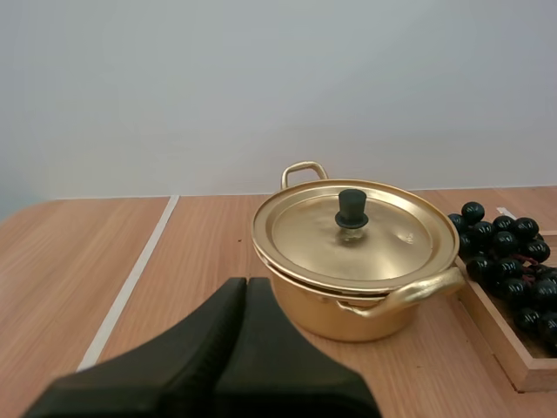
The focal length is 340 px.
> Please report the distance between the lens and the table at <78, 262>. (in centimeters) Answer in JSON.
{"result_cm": 36.7}
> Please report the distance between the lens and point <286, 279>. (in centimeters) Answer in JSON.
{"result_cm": 24.0}
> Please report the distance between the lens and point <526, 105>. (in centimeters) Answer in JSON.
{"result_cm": 44.2}
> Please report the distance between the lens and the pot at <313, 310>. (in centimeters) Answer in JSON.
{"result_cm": 25.2}
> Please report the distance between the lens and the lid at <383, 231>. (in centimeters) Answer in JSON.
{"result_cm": 27.9}
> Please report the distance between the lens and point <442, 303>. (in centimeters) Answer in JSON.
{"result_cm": 30.5}
